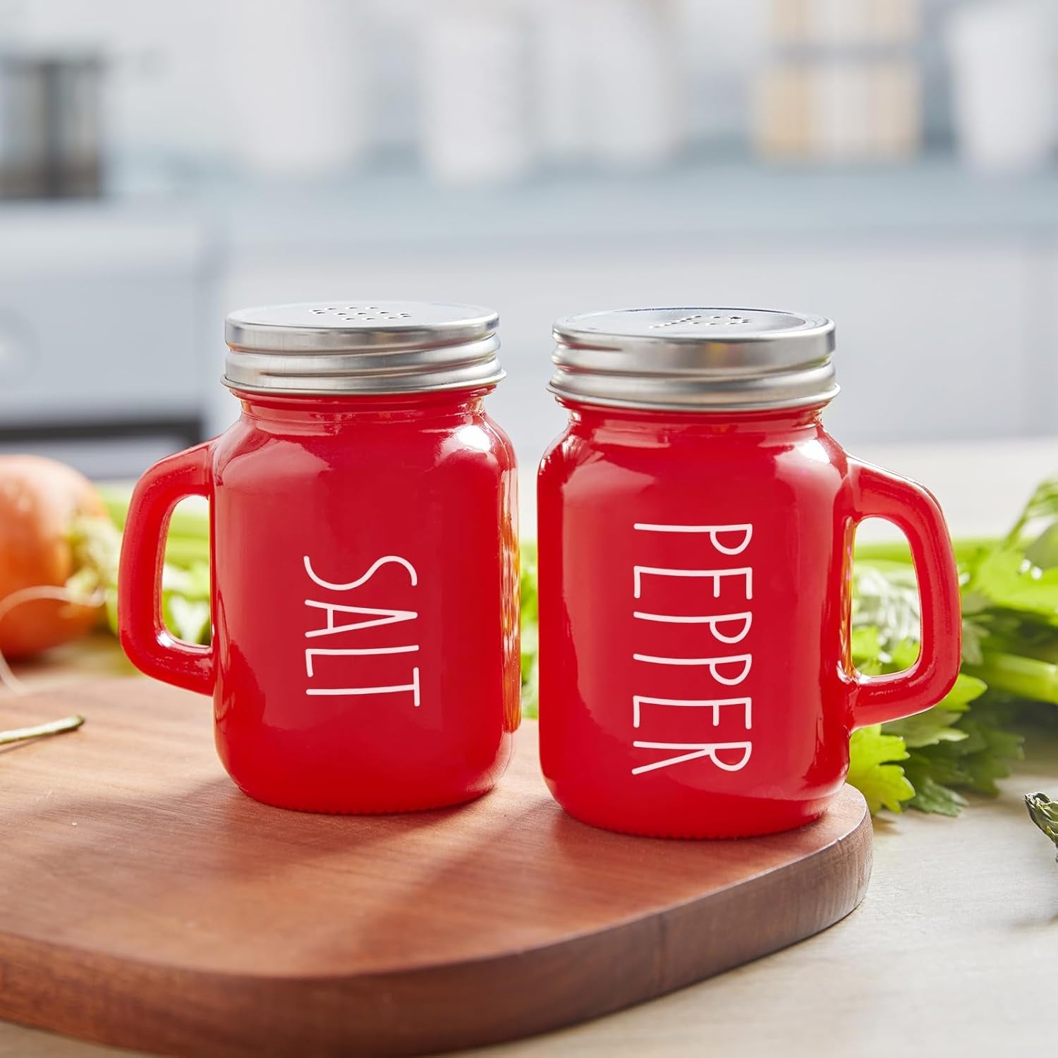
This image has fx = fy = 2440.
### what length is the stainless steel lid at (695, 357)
4.7 centimetres.

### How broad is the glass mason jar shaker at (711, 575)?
7.1 centimetres.

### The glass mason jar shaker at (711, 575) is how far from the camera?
41.5 centimetres.

